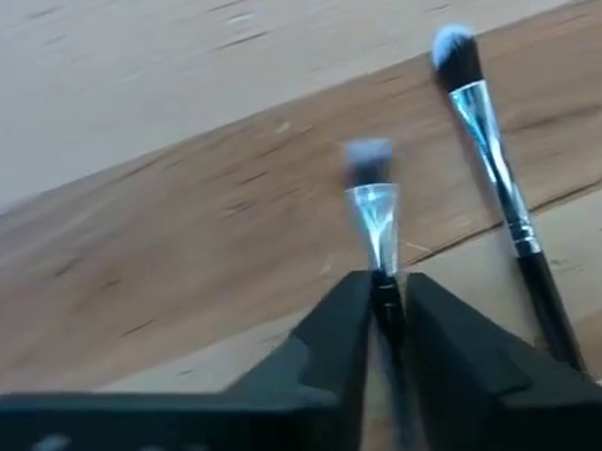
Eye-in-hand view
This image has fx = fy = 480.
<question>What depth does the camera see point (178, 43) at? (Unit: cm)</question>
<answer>It's about 9.8 cm away.</answer>
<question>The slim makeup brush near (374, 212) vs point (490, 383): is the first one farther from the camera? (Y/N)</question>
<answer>Y.</answer>
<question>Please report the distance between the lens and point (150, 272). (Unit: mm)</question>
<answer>I'd say 103 mm.</answer>
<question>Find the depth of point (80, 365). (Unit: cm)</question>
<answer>About 10.6 cm.</answer>
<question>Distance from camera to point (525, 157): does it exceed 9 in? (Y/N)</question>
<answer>N.</answer>
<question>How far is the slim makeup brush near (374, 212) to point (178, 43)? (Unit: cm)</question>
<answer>That's roughly 5.3 cm.</answer>
